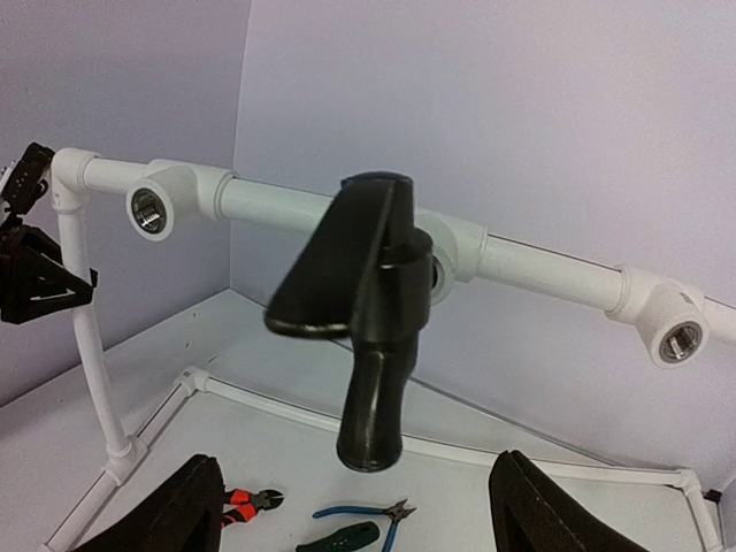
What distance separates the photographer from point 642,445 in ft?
1.730

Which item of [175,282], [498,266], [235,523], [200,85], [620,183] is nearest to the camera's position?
[498,266]

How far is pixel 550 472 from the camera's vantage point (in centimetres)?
51.3

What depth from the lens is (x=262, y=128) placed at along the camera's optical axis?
2.266 feet

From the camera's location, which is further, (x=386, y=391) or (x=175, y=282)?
(x=175, y=282)

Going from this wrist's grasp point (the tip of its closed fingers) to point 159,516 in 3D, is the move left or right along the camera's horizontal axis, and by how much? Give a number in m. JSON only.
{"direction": "left", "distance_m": 0.040}

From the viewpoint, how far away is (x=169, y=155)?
0.610 meters

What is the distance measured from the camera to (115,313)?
61.3 centimetres

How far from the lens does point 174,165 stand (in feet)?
0.698

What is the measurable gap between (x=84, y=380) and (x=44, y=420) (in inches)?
4.15

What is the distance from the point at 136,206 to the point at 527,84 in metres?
0.488

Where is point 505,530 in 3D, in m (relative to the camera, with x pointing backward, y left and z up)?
(-0.083, -0.038, -0.066)

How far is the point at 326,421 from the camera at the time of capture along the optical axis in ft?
1.835

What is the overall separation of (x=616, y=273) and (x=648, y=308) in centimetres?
2.6

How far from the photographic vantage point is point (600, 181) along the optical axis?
0.450m

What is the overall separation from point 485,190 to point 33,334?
0.723m

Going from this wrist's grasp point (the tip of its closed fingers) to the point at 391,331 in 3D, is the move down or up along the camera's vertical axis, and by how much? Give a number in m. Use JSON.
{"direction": "up", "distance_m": 0.038}

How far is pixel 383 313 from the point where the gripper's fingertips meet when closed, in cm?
4.4

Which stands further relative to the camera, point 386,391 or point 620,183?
point 620,183

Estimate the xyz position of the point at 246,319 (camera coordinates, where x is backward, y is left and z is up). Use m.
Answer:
(-0.769, 0.228, -0.085)

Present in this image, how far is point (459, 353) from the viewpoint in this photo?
2.132 feet

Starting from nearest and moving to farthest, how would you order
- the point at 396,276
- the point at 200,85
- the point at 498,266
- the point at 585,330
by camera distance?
the point at 396,276 < the point at 498,266 < the point at 585,330 < the point at 200,85

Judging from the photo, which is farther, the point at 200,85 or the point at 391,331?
the point at 200,85

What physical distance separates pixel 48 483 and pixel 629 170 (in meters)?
0.863

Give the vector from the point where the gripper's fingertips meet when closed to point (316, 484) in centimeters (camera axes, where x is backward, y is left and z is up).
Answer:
(-37.1, 5.6, -21.8)

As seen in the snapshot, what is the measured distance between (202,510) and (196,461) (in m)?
0.013

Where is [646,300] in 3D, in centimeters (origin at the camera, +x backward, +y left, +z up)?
(-17.2, -15.3, -1.3)
